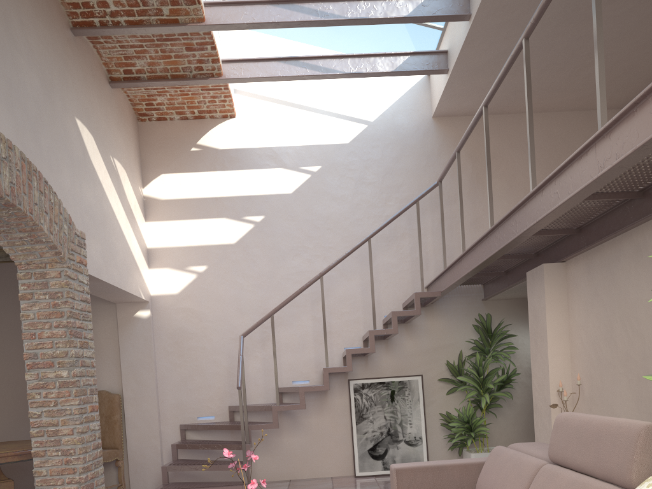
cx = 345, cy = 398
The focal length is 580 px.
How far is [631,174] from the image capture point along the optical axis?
3234mm

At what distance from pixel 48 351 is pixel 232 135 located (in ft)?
12.2

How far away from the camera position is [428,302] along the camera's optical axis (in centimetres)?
670

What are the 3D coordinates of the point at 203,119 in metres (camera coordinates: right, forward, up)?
(-1.69, 6.84, 3.31)

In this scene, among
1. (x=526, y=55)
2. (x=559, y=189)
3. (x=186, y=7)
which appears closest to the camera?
(x=559, y=189)

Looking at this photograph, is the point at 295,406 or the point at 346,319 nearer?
the point at 295,406

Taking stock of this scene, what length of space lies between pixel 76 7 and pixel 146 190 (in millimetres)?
2159

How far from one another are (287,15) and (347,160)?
2.00 metres

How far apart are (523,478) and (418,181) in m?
5.00

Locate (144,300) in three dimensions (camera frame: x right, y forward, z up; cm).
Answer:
(-234, 670, 114)

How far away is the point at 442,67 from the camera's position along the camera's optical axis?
6.03 metres

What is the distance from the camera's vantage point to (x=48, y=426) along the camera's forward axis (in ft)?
15.1

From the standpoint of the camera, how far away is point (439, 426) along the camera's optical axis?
7079 millimetres

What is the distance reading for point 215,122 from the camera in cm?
685

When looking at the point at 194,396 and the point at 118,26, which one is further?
the point at 194,396

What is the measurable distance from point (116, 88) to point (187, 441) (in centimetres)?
386

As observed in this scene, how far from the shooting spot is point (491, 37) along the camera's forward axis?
5.37 m

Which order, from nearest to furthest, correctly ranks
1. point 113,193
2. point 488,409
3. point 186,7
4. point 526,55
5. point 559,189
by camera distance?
point 559,189 → point 526,55 → point 186,7 → point 113,193 → point 488,409

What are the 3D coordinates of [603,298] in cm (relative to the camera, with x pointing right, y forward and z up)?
(186, 415, 72)

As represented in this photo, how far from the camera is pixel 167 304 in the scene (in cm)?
689

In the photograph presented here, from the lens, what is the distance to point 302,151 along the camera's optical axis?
6.91 m

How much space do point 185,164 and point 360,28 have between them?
97.8 inches

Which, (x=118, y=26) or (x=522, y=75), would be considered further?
(x=522, y=75)
